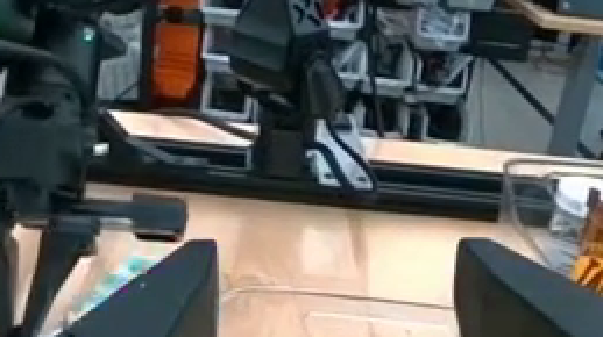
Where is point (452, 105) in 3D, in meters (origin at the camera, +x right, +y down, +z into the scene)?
(0.465, -0.198, 2.354)

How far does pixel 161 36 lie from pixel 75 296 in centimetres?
223.0

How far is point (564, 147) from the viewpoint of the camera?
2731 mm

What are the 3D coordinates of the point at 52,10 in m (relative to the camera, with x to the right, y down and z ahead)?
(-0.146, -0.093, 0.430)

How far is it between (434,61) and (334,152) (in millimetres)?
1682

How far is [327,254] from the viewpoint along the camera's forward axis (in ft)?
1.983

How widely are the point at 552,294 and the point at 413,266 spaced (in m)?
0.528

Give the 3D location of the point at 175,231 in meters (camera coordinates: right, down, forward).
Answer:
(-0.074, 0.036, 0.439)

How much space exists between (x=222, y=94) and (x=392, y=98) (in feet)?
1.788

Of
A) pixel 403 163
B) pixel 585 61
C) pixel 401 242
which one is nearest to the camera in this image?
pixel 401 242

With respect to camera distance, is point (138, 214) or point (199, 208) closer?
point (138, 214)

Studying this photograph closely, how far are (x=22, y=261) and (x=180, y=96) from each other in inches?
84.81

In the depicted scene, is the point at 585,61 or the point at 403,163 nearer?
the point at 403,163

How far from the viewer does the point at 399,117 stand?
7.787 ft

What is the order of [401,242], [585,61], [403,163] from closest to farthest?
[401,242]
[403,163]
[585,61]

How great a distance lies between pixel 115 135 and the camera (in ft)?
2.154

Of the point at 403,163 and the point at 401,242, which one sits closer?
the point at 401,242

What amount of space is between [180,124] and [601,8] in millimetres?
1764

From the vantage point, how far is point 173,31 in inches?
102.92

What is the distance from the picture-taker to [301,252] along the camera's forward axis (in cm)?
60.3

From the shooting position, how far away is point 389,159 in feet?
2.548

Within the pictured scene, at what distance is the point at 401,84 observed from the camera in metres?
2.310

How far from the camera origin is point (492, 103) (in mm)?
3491
